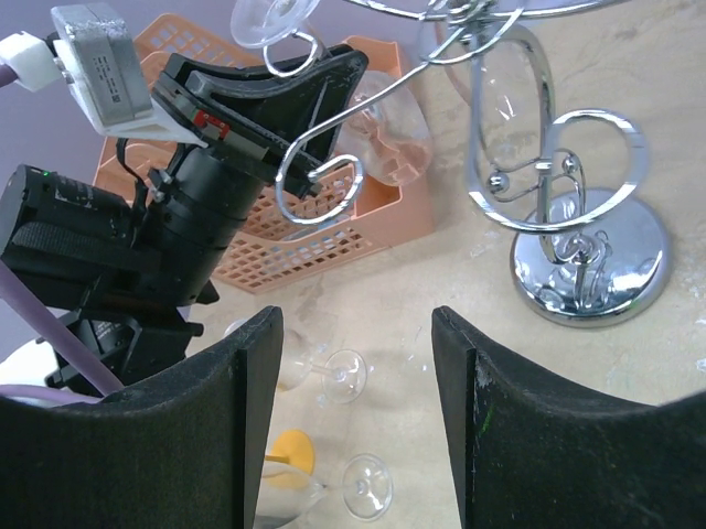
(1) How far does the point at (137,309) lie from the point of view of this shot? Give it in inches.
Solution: 10.8 inches
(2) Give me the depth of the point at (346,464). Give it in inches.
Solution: 20.2 inches
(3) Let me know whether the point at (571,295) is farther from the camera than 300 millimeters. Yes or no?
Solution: yes
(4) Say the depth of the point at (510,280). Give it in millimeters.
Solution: 479 millimeters
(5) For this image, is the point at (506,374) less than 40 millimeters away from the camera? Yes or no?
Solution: no
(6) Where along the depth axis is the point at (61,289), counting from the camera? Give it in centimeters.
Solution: 24.0 centimeters
